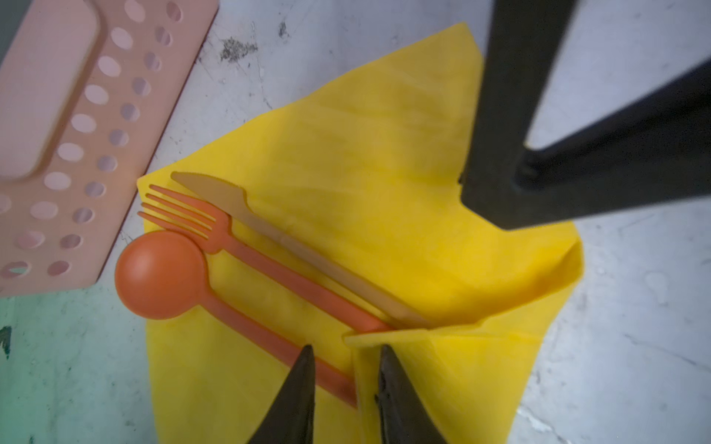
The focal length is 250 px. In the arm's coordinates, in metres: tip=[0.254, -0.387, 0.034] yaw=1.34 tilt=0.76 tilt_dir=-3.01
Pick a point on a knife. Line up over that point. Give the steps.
Knife: at (315, 261)
Spot straight below the gripper: (352, 358)
Error right in the picture ≈ -0.017 m
Error up in the picture ≈ 0.036 m
Picture right, in the arm's axes = (cos(yaw), sin(yaw)) = (cos(1.34), sin(1.34)) = (0.229, 0.973)
Picture up, in the arm's axes = (-sin(yaw), cos(yaw)) = (-0.973, 0.229)
Move = error right * picture right + error up * picture up = -0.017 * (0.229, 0.973) + 0.036 * (-0.973, 0.229) = (-0.039, -0.008) m
New position = tip + move = (0.254, -0.387) + (-0.039, -0.008) = (0.215, -0.395) m
Distance to move = sqrt((-0.039)^2 + (-0.008)^2) = 0.040 m
Already lined up (within 0.02 m)? 0.040 >= 0.02, so no
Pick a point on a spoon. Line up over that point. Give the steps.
Spoon: at (159, 275)
Spot straight below the gripper: (352, 358)
Error right in the picture ≈ -0.092 m
Error up in the picture ≈ 0.031 m
Picture right, in the arm's axes = (cos(yaw), sin(yaw)) = (cos(1.34), sin(1.34)) = (0.229, 0.973)
Picture up, in the arm's axes = (-sin(yaw), cos(yaw)) = (-0.973, 0.229)
Move = error right * picture right + error up * picture up = -0.092 * (0.229, 0.973) + 0.031 * (-0.973, 0.229) = (-0.051, -0.082) m
New position = tip + move = (0.254, -0.387) + (-0.051, -0.082) = (0.203, -0.469) m
Distance to move = sqrt((-0.051)^2 + (-0.082)^2) = 0.097 m
Already lined up (within 0.02 m)? 0.097 >= 0.02, so no
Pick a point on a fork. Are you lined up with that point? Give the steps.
Fork: at (307, 285)
Spot straight below the gripper: (352, 358)
Error right in the picture ≈ -0.020 m
Error up in the picture ≈ 0.026 m
Picture right, in the arm's axes = (cos(yaw), sin(yaw)) = (cos(1.34), sin(1.34)) = (0.229, 0.973)
Picture up, in the arm's axes = (-sin(yaw), cos(yaw)) = (-0.973, 0.229)
Move = error right * picture right + error up * picture up = -0.020 * (0.229, 0.973) + 0.026 * (-0.973, 0.229) = (-0.030, -0.014) m
New position = tip + move = (0.254, -0.387) + (-0.030, -0.014) = (0.224, -0.401) m
Distance to move = sqrt((-0.030)^2 + (-0.014)^2) = 0.033 m
Lined up (within 0.02 m)? 0.033 >= 0.02, so no
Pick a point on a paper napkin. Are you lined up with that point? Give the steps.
Paper napkin: at (384, 173)
Spot straight below the gripper: (352, 358)
Error right in the picture ≈ 0.016 m
Error up in the picture ≈ 0.072 m
Picture right, in the arm's axes = (cos(yaw), sin(yaw)) = (cos(1.34), sin(1.34)) = (0.229, 0.973)
Picture up, in the arm's axes = (-sin(yaw), cos(yaw)) = (-0.973, 0.229)
Move = error right * picture right + error up * picture up = 0.016 * (0.229, 0.973) + 0.072 * (-0.973, 0.229) = (-0.066, 0.032) m
New position = tip + move = (0.254, -0.387) + (-0.066, 0.032) = (0.188, -0.355) m
Distance to move = sqrt((-0.066)^2 + 0.032^2) = 0.073 m
Lined up (within 0.02 m)? 0.073 >= 0.02, so no
